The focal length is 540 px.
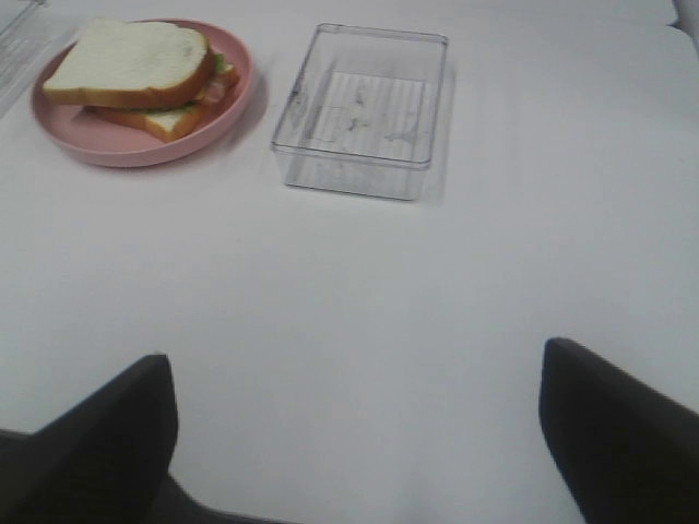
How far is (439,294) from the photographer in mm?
411

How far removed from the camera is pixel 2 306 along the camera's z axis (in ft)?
1.32

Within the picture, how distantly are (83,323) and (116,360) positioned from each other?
42 millimetres

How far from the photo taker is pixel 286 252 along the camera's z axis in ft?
1.43

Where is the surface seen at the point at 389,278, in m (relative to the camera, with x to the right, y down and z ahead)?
(0.031, 0.029, 0.419)

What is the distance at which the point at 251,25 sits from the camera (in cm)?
63.5

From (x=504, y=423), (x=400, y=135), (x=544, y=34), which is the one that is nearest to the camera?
(x=504, y=423)

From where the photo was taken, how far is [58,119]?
515 mm

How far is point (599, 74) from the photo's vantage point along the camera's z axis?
580 millimetres

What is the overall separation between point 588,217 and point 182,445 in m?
0.36

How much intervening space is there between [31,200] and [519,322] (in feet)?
1.34

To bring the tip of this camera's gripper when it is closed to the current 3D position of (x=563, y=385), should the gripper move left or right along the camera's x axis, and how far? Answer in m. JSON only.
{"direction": "right", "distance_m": 0.042}

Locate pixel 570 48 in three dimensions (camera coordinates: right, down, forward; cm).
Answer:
(24.5, -21.4, 60.9)

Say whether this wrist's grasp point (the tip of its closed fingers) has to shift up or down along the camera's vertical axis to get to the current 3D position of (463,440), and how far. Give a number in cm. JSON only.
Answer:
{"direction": "down", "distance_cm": 9.3}

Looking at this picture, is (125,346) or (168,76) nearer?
(125,346)

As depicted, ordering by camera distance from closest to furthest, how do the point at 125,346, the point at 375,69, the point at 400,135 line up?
the point at 125,346, the point at 400,135, the point at 375,69

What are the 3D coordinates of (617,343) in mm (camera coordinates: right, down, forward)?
(189, 71, 387)

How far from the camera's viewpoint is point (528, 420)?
1.154 feet

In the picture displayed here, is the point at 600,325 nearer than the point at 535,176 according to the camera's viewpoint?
Yes

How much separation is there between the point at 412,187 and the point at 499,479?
0.23 m

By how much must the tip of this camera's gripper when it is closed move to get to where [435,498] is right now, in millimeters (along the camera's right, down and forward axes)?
(50, 119, 203)

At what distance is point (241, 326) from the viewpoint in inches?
15.44

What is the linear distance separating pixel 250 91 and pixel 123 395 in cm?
46.7

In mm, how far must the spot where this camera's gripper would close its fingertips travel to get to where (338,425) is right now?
244

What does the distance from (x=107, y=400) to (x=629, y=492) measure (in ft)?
0.29

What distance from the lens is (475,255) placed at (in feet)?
1.42
